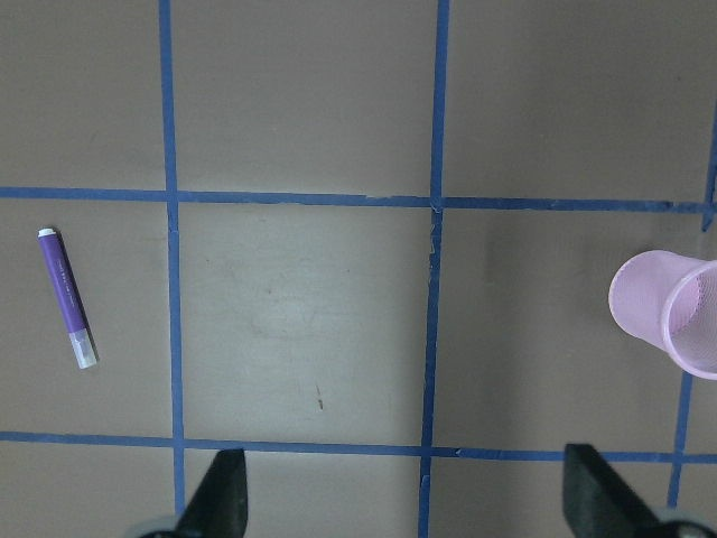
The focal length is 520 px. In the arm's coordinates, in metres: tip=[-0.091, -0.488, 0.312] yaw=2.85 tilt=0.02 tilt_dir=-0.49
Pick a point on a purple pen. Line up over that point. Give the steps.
Purple pen: pixel (58, 266)
Spot straight below the gripper: (385, 295)
Gap right in the image ≈ -0.300 m
Gap up in the image ≈ 0.034 m
Image right, in the arm's axes = (cos(yaw), sin(yaw)) = (cos(2.85), sin(2.85)) = (-0.958, 0.287)
Image up, in the arm's axes = (-sin(yaw), cos(yaw)) = (-0.287, -0.958)
Move = gap right × image right + gap up × image up = -0.300 × (-0.958, 0.287) + 0.034 × (-0.287, -0.958) = (0.278, -0.119) m
Goal = tip + move = (-0.091, -0.488) + (0.278, -0.119) = (0.187, -0.607) m
Length of the move = √(0.278² + (-0.119)²) = 0.302 m
Lined up before the move (within 0.02 m)? 0.302 ≥ 0.02, so no
